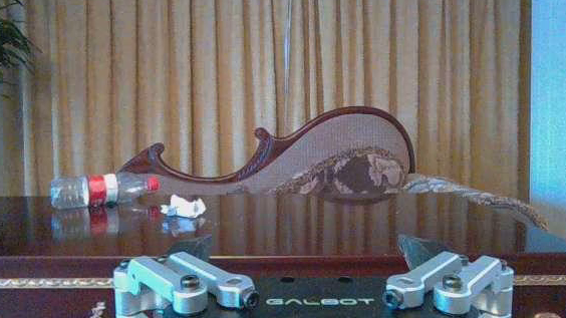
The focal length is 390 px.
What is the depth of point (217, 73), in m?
2.60
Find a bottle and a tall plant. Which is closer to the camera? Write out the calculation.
Bottle: at (96, 190), depth ≈ 78.2 cm
Tall plant: at (1, 48), depth ≈ 213.2 cm
Depths: 78.2 < 213.2
Answer: bottle
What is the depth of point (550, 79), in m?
2.06
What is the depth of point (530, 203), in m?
2.23
